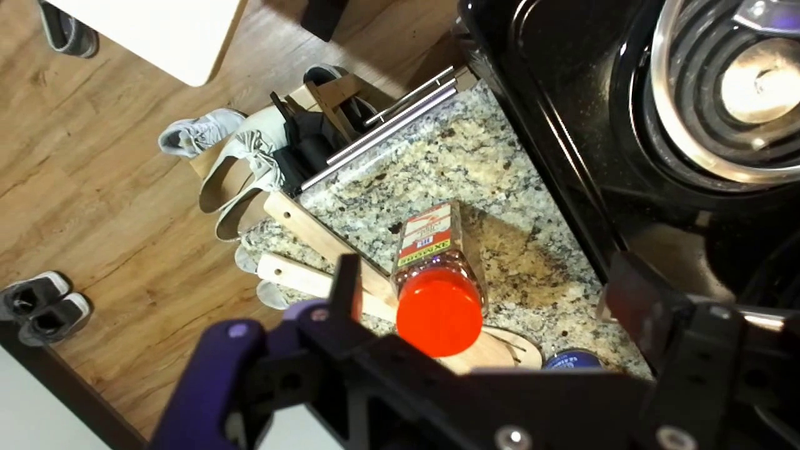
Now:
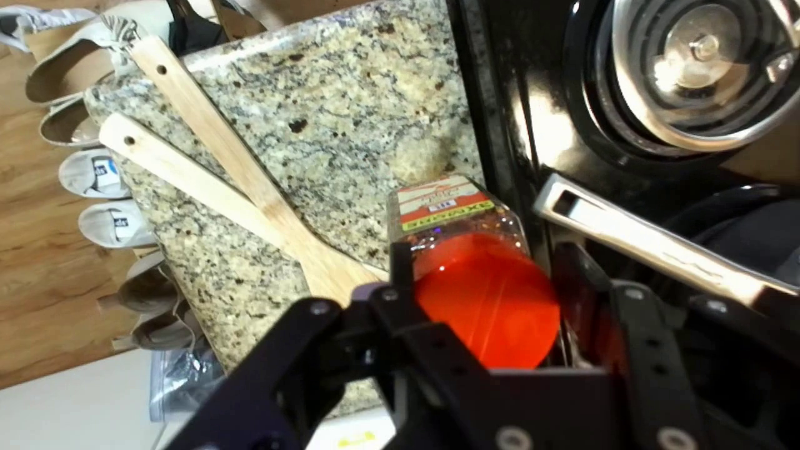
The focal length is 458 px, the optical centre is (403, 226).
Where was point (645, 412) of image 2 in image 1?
on the gripper
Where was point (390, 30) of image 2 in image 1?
[451, 133]
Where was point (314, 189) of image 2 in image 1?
hidden
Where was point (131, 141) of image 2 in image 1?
[279, 271]
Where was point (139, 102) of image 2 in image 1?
[278, 239]
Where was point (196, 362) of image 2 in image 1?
hidden
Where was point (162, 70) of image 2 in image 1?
[287, 215]
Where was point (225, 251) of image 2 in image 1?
hidden
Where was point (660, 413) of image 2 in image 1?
on the gripper
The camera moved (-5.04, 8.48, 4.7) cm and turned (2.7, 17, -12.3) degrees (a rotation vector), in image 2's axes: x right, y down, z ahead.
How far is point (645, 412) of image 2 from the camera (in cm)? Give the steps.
Match in image 1: it moves with the camera, so can't triangulate
Estimated depth ≈ 7.5 cm
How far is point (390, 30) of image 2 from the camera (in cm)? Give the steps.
Match in image 1: (451, 133)
Lens distortion: small
With the camera's turn undone = (451, 133) rotated by (-2.7, -17, 12.3) degrees = (332, 152)
Disparity in y = 152 - 30 = 122 px
Pixels from centre = 152 - 226 = -74 px
Depth = (focal length * move down - pixels from centre * move ahead) / disparity = (458 * 8.48 - (-74) * 4.7) / 122 = (3883.84 - (-347.8)) / 122 = 4231.64 / 122 = 34.7 cm
